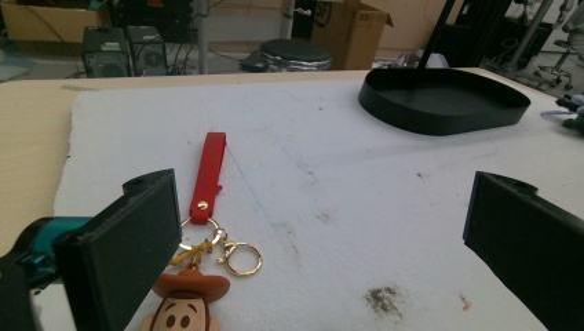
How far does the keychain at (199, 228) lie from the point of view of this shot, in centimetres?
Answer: Maybe 21.0 cm.
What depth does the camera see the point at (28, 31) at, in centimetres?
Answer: 181.3 cm, roughly.
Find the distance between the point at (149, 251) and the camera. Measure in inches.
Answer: It's about 2.9 in away.
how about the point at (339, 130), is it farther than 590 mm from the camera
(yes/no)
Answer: No
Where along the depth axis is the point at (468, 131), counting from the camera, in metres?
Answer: I'd say 0.403 m.
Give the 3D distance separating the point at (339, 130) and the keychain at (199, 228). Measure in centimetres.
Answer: Just about 20.9 cm.
